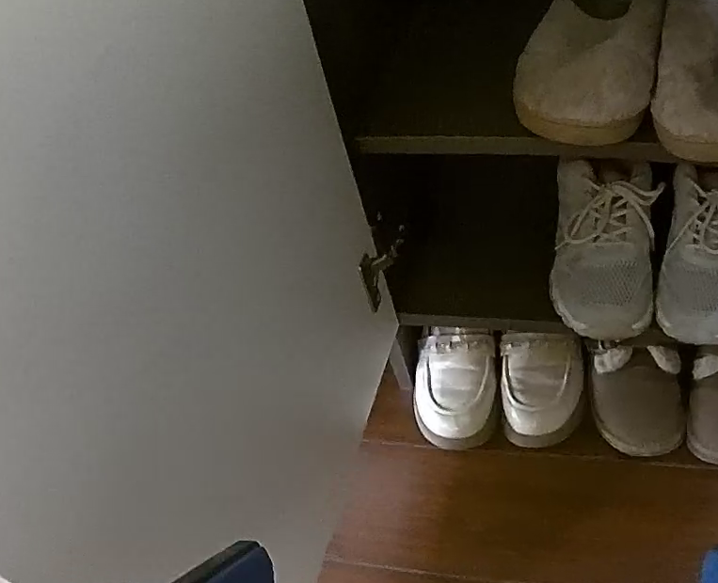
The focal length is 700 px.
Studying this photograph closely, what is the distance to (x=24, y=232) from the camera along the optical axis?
26.7 cm

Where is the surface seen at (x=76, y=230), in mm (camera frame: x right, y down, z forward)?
(-127, -30, 296)

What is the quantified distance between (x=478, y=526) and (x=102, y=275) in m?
0.511

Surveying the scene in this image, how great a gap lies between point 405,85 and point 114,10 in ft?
1.181

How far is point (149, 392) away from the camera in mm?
350

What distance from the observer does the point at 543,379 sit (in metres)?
0.717

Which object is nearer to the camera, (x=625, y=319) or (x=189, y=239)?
(x=189, y=239)

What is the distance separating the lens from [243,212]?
1.411 ft

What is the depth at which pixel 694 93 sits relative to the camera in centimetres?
45.8

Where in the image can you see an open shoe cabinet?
[339, 55]

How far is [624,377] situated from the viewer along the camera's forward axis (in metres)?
0.686

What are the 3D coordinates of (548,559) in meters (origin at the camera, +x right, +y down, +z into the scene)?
(0.183, 0.265, 0.642)

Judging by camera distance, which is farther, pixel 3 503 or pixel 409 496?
pixel 409 496

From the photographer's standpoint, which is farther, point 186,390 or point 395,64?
point 395,64

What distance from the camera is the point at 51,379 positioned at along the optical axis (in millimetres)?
284

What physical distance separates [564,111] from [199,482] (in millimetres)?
356

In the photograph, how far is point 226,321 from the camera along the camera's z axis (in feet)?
1.382

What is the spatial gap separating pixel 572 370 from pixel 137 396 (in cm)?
50.9
